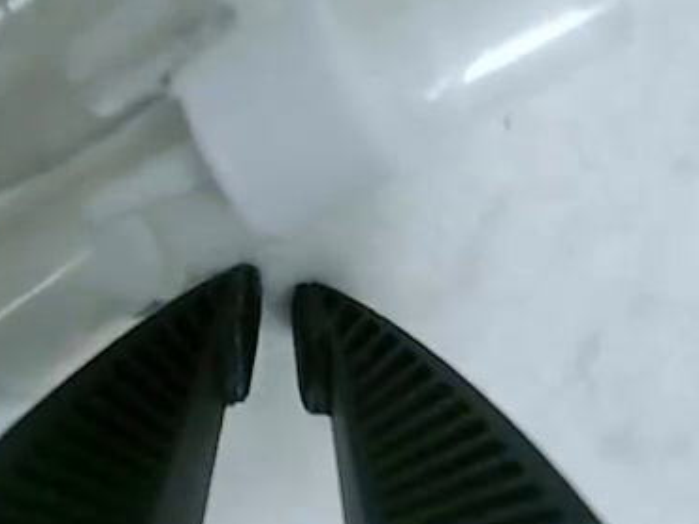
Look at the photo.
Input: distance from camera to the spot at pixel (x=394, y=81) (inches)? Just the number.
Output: 4.2
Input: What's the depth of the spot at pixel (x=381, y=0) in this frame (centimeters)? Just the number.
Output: 10.6
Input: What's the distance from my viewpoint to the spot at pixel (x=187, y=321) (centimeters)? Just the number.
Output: 11.5
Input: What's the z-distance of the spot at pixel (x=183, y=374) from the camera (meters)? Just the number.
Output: 0.106
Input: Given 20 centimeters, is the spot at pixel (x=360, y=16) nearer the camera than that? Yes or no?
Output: yes
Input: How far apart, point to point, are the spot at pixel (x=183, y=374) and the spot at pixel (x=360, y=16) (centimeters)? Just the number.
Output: 5.0
